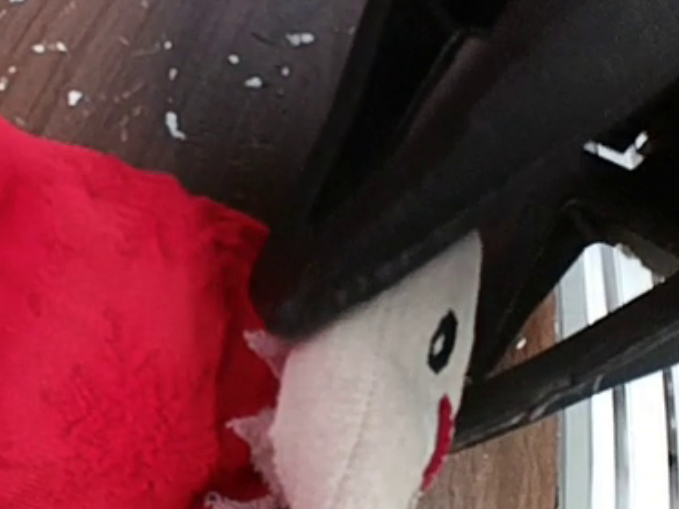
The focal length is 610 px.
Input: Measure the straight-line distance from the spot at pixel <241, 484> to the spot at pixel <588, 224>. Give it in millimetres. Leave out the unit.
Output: 90
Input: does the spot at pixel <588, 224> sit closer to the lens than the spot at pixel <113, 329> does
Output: no
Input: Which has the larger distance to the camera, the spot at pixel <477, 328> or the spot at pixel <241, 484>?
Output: spot at pixel <477, 328>
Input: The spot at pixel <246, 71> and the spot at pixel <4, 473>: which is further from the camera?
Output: spot at pixel <246, 71>
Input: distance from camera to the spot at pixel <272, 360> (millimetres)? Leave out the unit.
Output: 99
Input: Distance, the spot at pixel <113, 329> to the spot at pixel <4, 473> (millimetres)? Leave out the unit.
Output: 28
